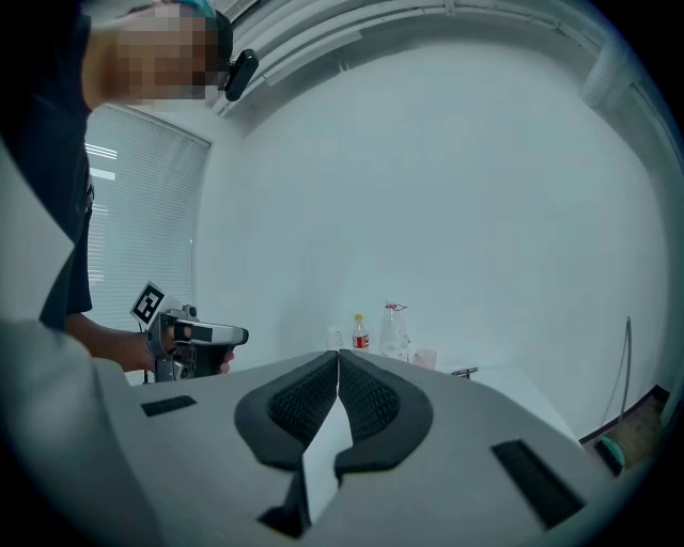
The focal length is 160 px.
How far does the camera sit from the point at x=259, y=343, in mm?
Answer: 896 millimeters.
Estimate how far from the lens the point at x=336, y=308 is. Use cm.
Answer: 68.5 centimeters.
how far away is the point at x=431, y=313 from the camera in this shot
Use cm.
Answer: 52.8 centimeters.
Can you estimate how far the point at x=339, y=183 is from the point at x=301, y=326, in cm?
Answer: 71.1 centimeters.
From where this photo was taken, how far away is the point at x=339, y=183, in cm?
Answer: 70.9 centimeters.
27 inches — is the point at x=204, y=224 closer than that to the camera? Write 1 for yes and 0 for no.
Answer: 0
